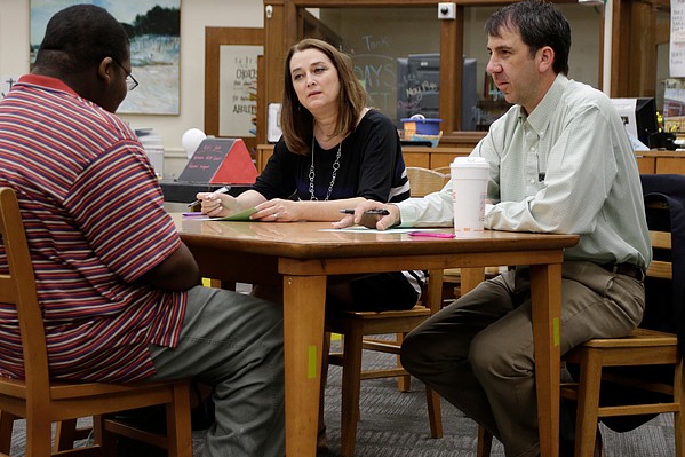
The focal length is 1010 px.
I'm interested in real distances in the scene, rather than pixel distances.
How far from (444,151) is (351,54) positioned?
3.29 m

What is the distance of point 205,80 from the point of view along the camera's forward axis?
9.86m

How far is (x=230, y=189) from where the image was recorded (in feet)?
12.2

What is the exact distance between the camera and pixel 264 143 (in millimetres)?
7508

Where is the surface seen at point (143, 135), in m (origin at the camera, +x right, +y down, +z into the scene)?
(-1.85, -0.86, 9.50)

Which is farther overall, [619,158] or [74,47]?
[619,158]

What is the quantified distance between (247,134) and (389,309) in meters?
7.22

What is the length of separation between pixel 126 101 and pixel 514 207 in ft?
26.6

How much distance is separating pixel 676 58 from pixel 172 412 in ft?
16.8

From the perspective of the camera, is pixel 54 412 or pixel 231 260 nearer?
pixel 54 412

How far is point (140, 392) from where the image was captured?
6.44 feet

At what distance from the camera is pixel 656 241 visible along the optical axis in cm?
265

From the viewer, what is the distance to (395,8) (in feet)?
24.2

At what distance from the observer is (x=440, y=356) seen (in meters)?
2.53

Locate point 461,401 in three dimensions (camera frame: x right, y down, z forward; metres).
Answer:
(0.30, 0.43, 2.51)

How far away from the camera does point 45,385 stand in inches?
72.1

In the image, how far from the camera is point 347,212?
2.46 meters

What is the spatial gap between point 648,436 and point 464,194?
1350 mm

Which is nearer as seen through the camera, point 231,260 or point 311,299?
point 311,299

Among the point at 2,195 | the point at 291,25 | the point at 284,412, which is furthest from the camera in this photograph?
the point at 291,25

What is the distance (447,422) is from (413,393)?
1.53 feet

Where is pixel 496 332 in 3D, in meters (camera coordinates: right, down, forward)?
(0.36, 0.24, 2.37)

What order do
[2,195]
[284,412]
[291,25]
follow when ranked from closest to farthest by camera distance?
[2,195], [284,412], [291,25]
